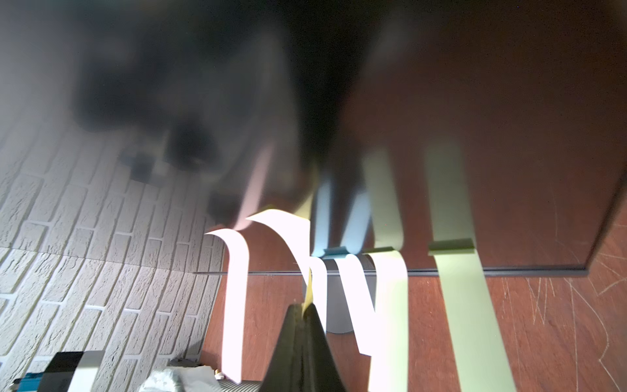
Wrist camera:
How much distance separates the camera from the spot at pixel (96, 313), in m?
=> 0.625 meters
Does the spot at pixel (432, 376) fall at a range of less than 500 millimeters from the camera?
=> yes
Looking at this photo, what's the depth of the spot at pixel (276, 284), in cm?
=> 57.7 centimeters
